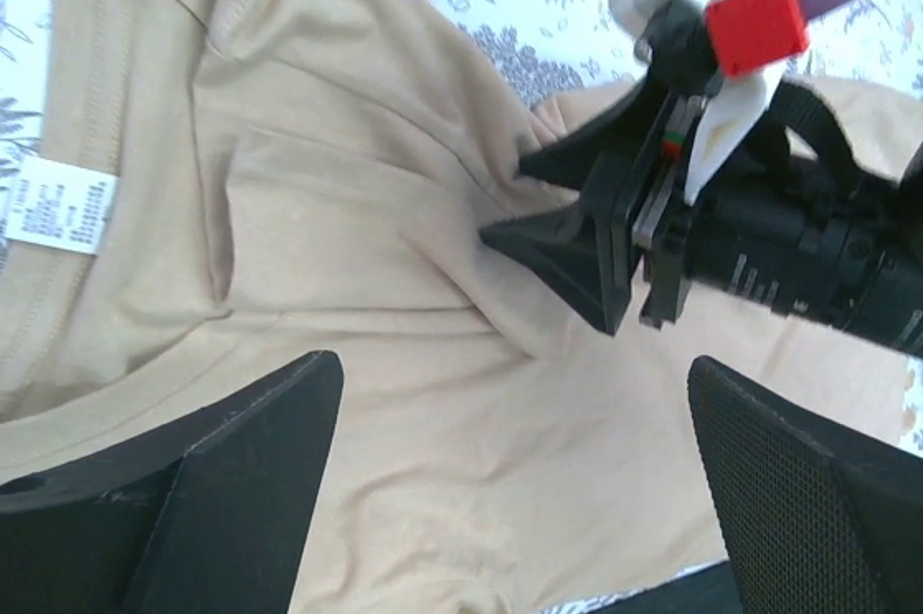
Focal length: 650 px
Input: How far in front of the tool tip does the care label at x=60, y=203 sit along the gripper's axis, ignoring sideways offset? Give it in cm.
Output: It's 9.2 centimeters.
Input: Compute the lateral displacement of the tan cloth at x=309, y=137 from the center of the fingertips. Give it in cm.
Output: It comes to 8.9 centimeters to the left.
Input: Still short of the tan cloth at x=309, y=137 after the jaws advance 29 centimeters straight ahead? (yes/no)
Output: No.
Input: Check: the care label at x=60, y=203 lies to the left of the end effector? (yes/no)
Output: Yes.
